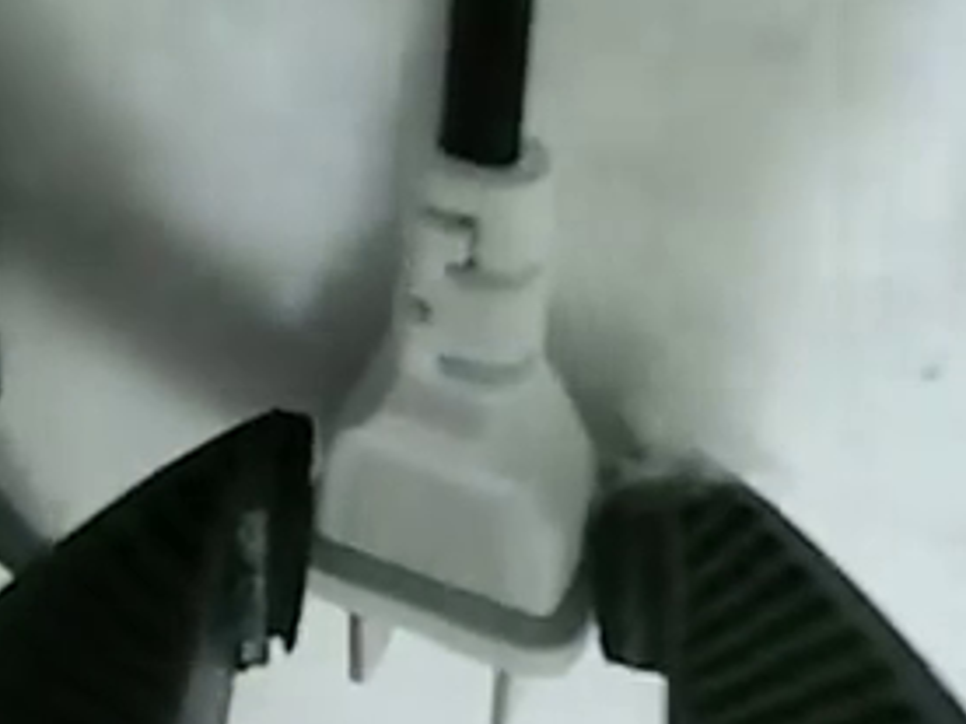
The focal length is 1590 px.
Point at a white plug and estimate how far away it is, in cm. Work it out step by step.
Location: (456, 477)
Edge pixels: (336, 430), (588, 442)
Size in pixels = sqrt((588 - 336)**2 + (442 - 430)**2) = 252 px
Actual size ~ 1.8 cm
Distance = focal length * actual size / size in pixels = 1590 * 1.8 / 252 = 11.4 cm
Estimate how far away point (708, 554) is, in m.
0.11
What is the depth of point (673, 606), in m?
0.11
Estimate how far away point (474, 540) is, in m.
0.12
